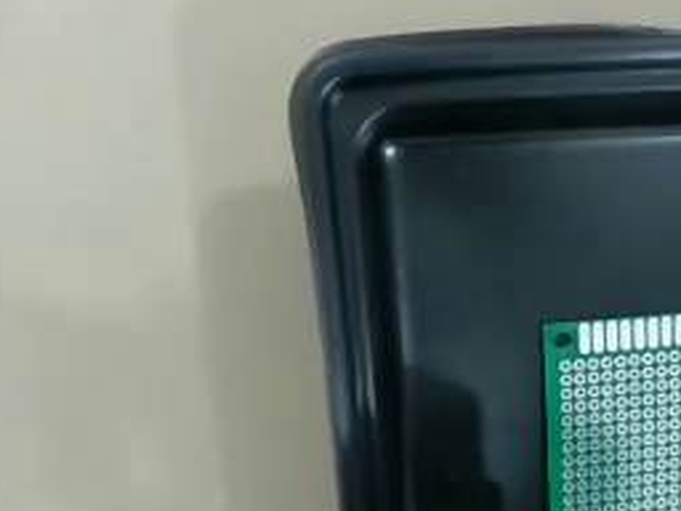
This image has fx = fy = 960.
The tray seen at <349, 491> is how far from the camera? Report lengths in cm.
13.3

How far does the camera sit from the spot at <136, 400>? Report lengths in cm.
16.6

how far away is the spot at <631, 137> from the camera in this shot
Report lengths in cm.
15.7

What's the as-the-crow-flies distance from the tray seen at <349, 491> to the spot at <629, 440>? Report lengths in cm.
6.0

distance from camera to the spot at <546, 243>? Report lengths in cm.
16.0

If I'm looking through this camera, how far away is the spot at <639, 496>? Report lengths in cm.
16.7

Work out how far the spot at <629, 440> is from the camera's viewpoint. Report lengths in cm.
16.6

